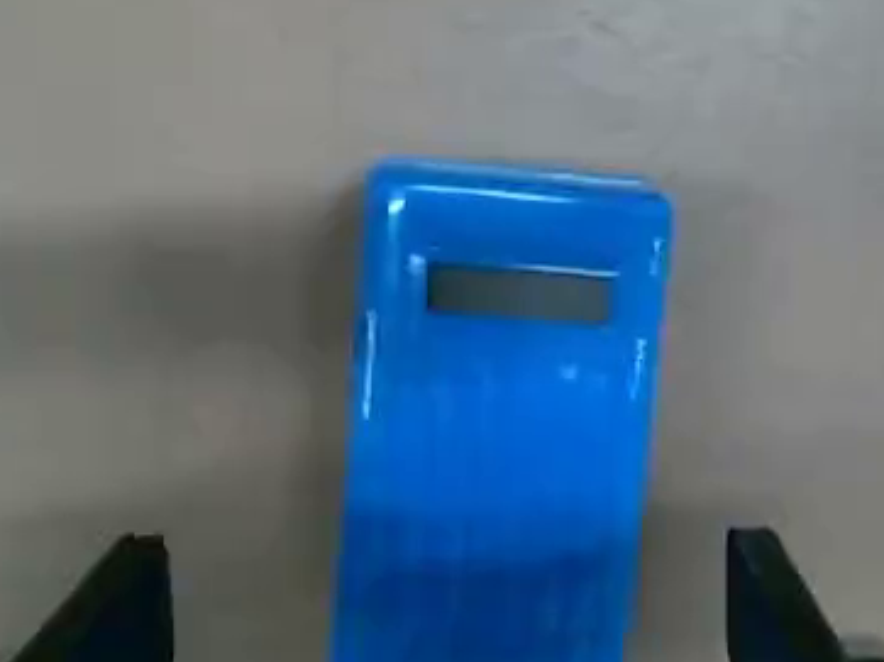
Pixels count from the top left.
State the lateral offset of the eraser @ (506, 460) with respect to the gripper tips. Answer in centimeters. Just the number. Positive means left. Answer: -0.8
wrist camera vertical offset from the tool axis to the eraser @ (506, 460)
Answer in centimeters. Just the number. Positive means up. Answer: 1.2
